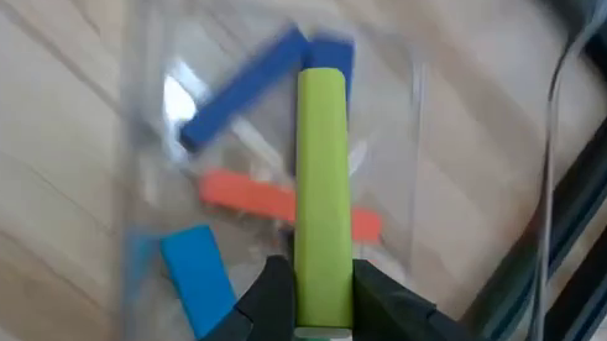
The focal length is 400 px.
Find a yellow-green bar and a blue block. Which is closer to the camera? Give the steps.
Yellow-green bar: pixel (323, 234), depth ≈ 10.1 cm
Blue block: pixel (188, 247), depth ≈ 19.0 cm
Compare the depths: 10.1 < 19.0
Answer: yellow-green bar
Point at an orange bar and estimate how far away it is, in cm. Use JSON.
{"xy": [230, 190], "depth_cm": 18.3}
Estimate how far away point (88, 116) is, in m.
0.195
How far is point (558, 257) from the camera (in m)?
0.254
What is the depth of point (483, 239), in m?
0.260
